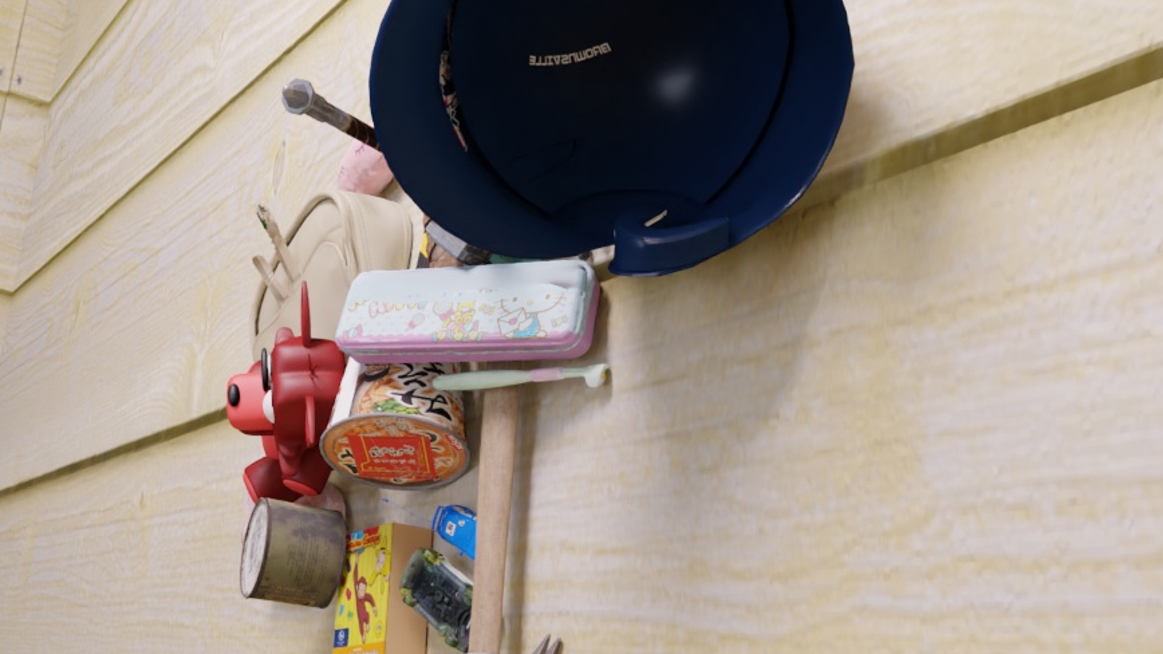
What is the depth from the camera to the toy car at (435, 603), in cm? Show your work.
Opposite edges: (401, 576), (468, 641)
Real span across the view ≈ 7.4 cm
Span in the image = √((468 − 401)² + (641 − 576)²) = 93 px
Focal length ≈ 1230 px
Distance from the camera = focal length × real span ÷ span in the image = 1230 × 7.4 ÷ 93 = 97.9 cm
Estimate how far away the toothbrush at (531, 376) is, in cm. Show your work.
Opposite edges: (432, 385), (607, 374)
Real span across the view ≈ 13.3 cm
Span in the image = √((607 − 432)² + (385 − 374)²) = 175 px
Distance from the camera = focal length × real span ÷ span in the image = 1230 × 13.3 ÷ 175 = 93.5 cm
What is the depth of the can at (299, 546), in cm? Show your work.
Opposite edges: (242, 545), (346, 561)
Real span across the view ≈ 9.4 cm
Span in the image = √((346 − 242)² + (561 − 545)²) = 105 px
Distance from the camera = focal length × real span ÷ span in the image = 1230 × 9.4 ÷ 105 = 110.1 cm
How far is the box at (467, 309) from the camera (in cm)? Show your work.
Opposite edges: (339, 318), (596, 308)
Real span across the view ≈ 19.8 cm
Span in the image = √((596 − 339)² + (318 − 308)²) = 257 px
Distance from the camera = focal length × real span ÷ span in the image = 1230 × 19.8 ÷ 257 = 94.8 cm
